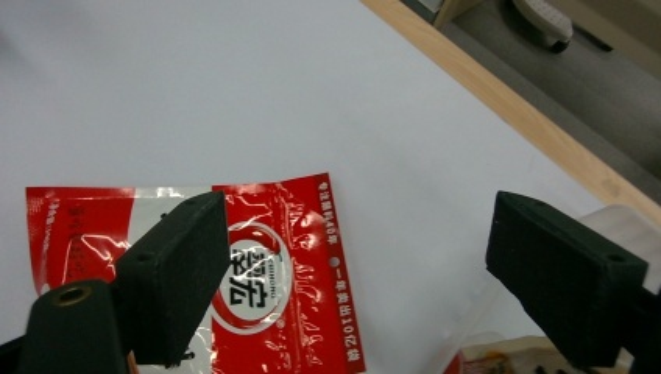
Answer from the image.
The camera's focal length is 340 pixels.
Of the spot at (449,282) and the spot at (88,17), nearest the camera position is the spot at (449,282).
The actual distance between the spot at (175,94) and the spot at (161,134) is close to 4.9 cm.
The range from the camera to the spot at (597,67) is 159.2 cm.
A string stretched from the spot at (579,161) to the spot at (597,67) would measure 160.4 cm.
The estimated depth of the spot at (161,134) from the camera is 30.0 cm.
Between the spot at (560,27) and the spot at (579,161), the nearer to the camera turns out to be the spot at (579,161).
